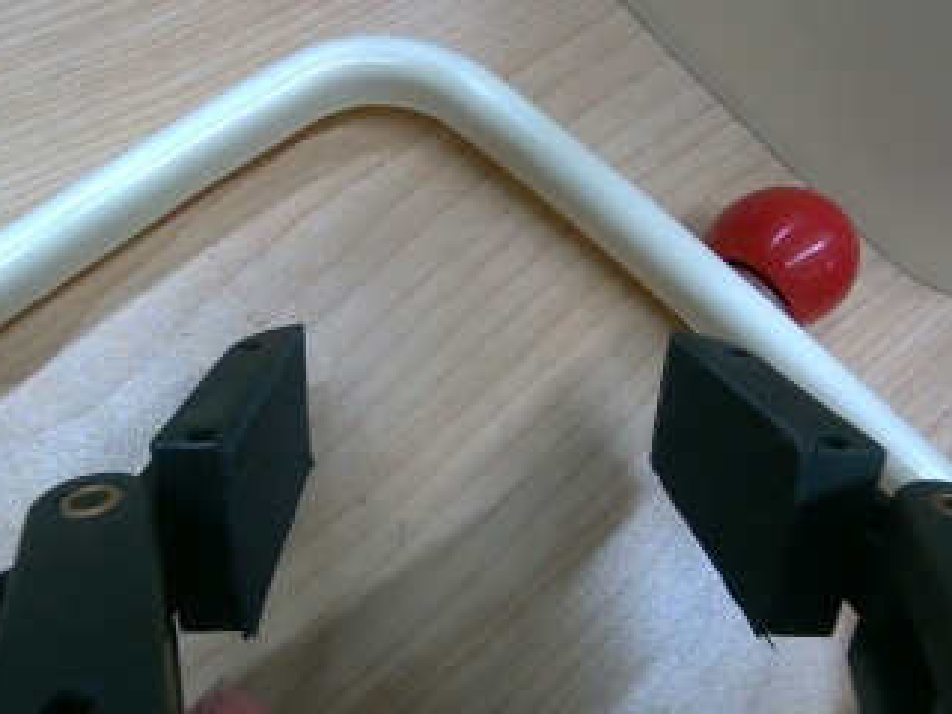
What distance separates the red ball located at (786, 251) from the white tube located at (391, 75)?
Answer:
0.07 m.
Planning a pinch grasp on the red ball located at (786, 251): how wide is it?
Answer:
0.02 m.
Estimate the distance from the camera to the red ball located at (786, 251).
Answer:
0.11 m.
